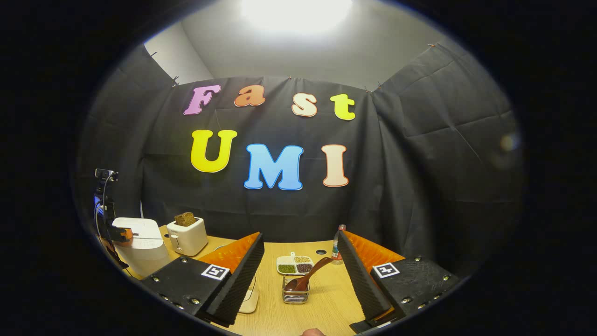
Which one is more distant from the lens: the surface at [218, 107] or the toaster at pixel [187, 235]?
The surface at [218, 107] is deeper.

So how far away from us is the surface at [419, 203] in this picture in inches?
It's about 23.1 inches away.

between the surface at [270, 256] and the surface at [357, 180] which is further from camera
It's the surface at [357, 180].

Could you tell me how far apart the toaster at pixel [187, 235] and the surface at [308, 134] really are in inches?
Best guess: 37.3 inches.

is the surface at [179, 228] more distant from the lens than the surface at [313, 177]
No

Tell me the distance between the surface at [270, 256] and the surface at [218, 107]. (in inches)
Just about 44.8 inches.

